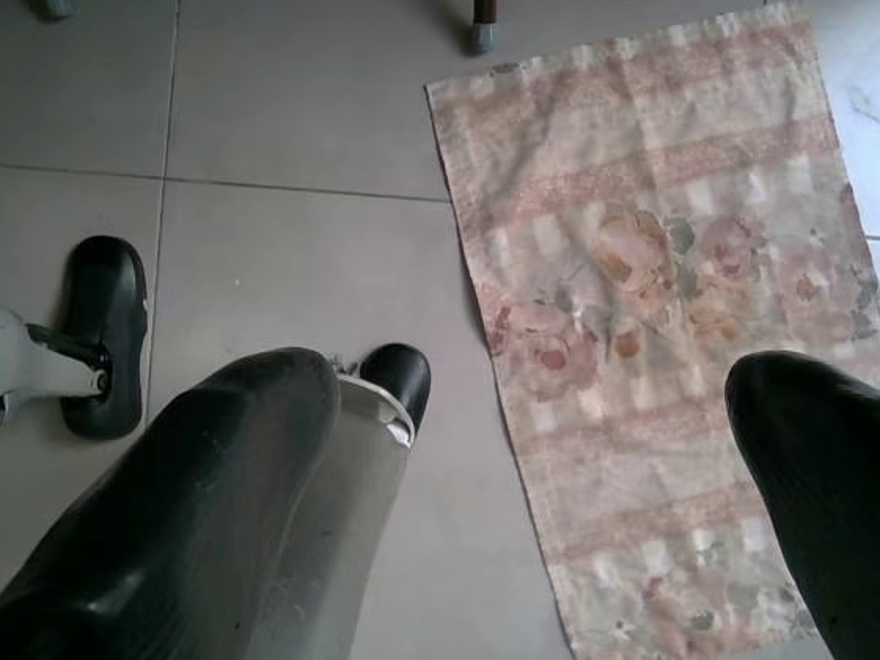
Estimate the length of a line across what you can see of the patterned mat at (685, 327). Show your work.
True span: about 62.6 cm
Opposite edges: (613, 41), (765, 642)
Span in the image = sqrt((765 - 613)^2 + (642 - 41)^2) = 620 px
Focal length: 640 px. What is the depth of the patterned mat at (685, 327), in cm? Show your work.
Depth = focal length * true span / span in the image = 640 * 62.6 / 620 = 64.6 cm
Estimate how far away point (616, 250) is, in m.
0.63
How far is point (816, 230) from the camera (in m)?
0.64
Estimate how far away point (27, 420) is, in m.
0.62
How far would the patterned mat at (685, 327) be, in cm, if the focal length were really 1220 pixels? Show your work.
Depth = focal length * true span / span in the image = 1220 * 62.6 / 620 = 123.2 cm
